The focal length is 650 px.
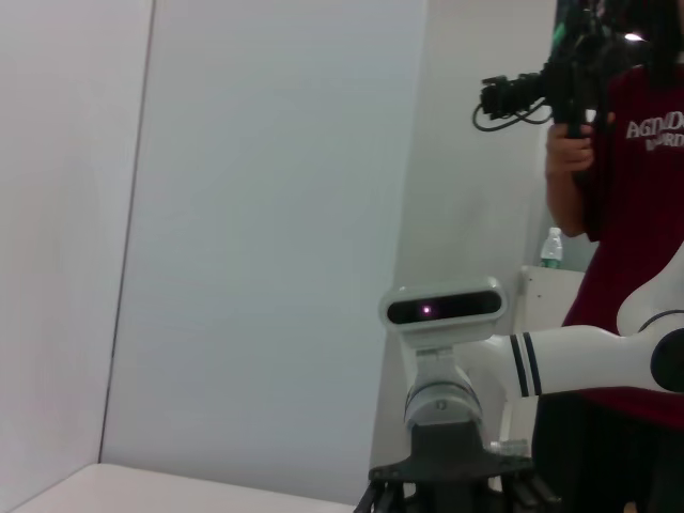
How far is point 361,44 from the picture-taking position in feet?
3.143

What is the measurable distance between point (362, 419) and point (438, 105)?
1229mm

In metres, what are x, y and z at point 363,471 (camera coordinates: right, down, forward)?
(0.043, 0.316, 0.972)

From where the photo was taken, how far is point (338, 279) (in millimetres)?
968

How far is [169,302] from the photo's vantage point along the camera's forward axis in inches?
37.70

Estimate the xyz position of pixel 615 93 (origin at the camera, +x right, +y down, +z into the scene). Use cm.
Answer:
(49.0, -29.1, 115.0)

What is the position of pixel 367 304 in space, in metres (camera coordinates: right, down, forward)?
(0.048, 0.067, 0.971)

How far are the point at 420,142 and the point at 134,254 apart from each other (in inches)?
47.28

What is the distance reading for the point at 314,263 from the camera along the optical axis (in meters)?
0.966

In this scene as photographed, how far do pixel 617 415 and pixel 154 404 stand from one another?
28.69 inches

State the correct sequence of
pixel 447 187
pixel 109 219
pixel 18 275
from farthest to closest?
pixel 447 187 > pixel 109 219 > pixel 18 275

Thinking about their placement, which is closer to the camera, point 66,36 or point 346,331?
point 66,36

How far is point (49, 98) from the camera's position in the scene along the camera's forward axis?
0.714m

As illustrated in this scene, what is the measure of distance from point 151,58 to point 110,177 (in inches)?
7.80

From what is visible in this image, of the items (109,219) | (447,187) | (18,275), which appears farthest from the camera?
(447,187)

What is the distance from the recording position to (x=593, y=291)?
112.8 cm

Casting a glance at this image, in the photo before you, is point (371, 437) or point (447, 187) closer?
point (371, 437)

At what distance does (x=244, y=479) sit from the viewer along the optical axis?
957mm

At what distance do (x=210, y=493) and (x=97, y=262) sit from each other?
0.345m

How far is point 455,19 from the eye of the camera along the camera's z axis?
1.923 metres

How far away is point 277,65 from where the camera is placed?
37.69 inches

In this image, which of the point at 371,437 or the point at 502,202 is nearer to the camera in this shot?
the point at 371,437

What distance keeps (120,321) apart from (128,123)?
11.19 inches
